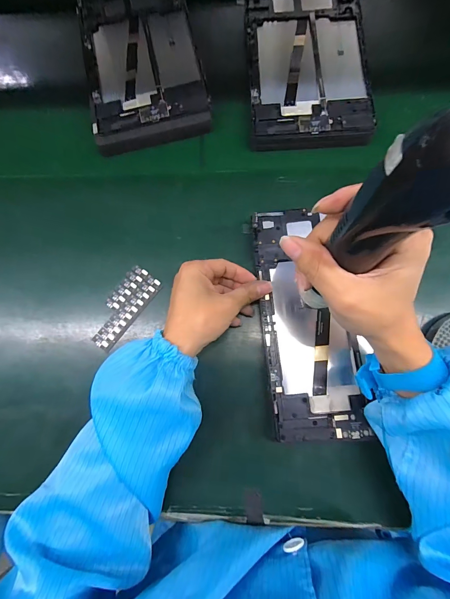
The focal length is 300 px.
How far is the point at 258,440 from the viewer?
0.324 meters

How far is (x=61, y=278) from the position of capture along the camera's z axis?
36.3 cm

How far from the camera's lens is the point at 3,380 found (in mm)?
350

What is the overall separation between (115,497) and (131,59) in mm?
504

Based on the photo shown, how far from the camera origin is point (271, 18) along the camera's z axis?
38.7 centimetres

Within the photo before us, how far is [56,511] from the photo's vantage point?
25.0cm

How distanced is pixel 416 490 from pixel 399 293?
0.166m

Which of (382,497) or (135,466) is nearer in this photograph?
(135,466)

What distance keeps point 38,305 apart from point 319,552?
1.239 feet

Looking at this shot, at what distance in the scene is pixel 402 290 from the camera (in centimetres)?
19.4

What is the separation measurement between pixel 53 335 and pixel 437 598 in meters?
0.428

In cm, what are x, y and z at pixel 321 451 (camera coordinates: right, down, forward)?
(10.0, 15.7, 31.3)

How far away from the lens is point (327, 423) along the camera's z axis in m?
0.294

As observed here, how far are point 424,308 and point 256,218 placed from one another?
0.706ft

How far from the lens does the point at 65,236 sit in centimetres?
37.0

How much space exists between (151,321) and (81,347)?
8.4cm

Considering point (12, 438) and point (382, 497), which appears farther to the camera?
point (12, 438)

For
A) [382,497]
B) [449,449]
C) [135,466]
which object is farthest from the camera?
[382,497]

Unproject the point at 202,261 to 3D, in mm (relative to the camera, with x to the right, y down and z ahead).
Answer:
(-22, -38, 294)

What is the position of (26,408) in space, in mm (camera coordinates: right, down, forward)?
(-227, 125, 349)

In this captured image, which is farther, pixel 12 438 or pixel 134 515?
pixel 12 438

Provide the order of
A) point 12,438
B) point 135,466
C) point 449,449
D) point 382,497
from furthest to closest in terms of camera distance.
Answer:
1. point 12,438
2. point 382,497
3. point 135,466
4. point 449,449

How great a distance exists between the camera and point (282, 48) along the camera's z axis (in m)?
0.375
